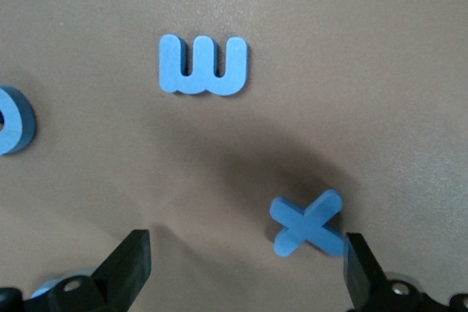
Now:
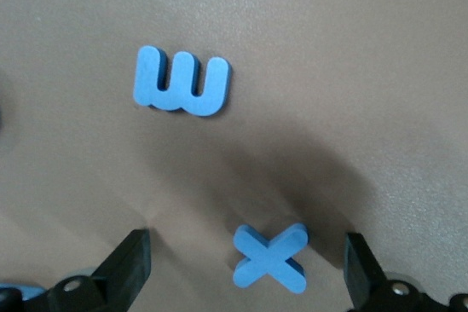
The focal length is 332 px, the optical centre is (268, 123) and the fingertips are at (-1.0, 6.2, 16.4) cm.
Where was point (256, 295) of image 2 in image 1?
[297, 263]
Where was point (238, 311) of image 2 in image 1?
[282, 281]
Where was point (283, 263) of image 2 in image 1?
[320, 229]
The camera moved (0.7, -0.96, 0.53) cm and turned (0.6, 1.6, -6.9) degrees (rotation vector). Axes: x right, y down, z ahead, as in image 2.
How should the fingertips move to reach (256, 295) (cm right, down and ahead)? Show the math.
Same point in image 1: (297, 263)
Lens distortion: small
Corrected for the turn = (297, 263) rotated by (-0.6, -1.6, 6.9) degrees = (271, 269)
Disparity in y = 269 - 295 = -26 px
Pixels from centre = 269 - 123 = 146 px
Depth = (focal length × move down - pixels from centre × move ahead) / disparity = (332 × (-0.96) - 146 × 0.53) / (-26) = (-318.72 - 77.38) / (-26) = -396.1 / (-26) = 15.2 cm
Right of the camera = (x - centre x) × depth / focal length = (256 - 268) × 15.2 / 332 = -0.5 cm
Down from the camera = (y - centre y) × depth / focal length = (295 - 123) × 15.2 / 332 = 7.9 cm
Offset = (right, down, depth) - fingertips = (-0.5, 7.9, 15.2) - (-1.0, 6.2, 16.4) = (0.5, 1.7, -1.2) cm
Would closing now pinch that exact spot? maybe
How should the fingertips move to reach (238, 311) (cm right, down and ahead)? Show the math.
Same point in image 1: (282, 281)
Lens distortion: small
Corrected for the turn = (282, 281) rotated by (-0.6, -1.6, 6.9) degrees = (253, 285)
Disparity in y = 285 - 311 = -26 px
Pixels from centre = 285 - 123 = 162 px
Depth = (focal length × move down - pixels from centre × move ahead) / disparity = (332 × (-0.96) - 162 × 0.53) / (-26) = (-318.72 - 85.86) / (-26) = -404.58 / (-26) = 15.6 cm
Right of the camera ≈ -1.4 cm
Down from the camera ≈ 9.0 cm
Offset = (right, down, depth) - fingertips = (-1.4, 9.0, 15.6) - (-1.0, 6.2, 16.4) = (-0.4, 2.8, -0.8) cm
Would closing now pinch that exact spot? no
